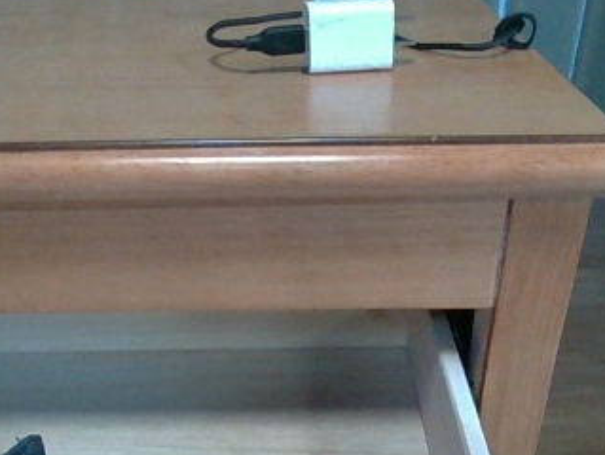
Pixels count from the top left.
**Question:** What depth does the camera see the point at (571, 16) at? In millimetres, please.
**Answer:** 1618 millimetres

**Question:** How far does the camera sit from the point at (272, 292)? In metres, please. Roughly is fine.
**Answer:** 0.37 metres

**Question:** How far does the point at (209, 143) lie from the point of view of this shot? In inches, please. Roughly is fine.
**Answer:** 13 inches

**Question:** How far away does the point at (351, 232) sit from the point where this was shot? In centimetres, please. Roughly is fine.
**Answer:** 35 centimetres

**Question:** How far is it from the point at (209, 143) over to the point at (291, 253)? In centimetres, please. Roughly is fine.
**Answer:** 6 centimetres

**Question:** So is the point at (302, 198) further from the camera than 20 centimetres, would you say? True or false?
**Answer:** true

